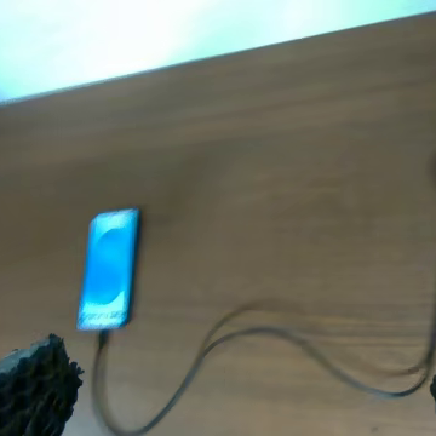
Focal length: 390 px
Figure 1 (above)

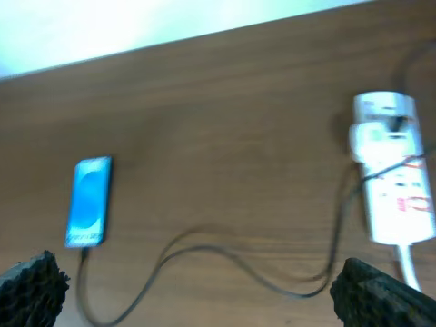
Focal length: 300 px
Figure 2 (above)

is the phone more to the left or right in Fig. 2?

left

